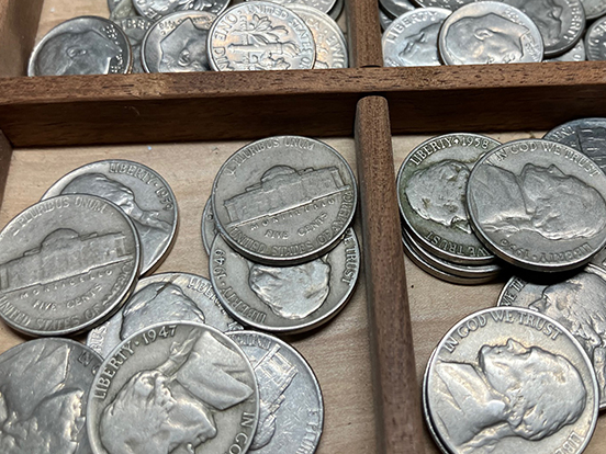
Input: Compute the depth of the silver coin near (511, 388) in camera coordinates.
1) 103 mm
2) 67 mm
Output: 1
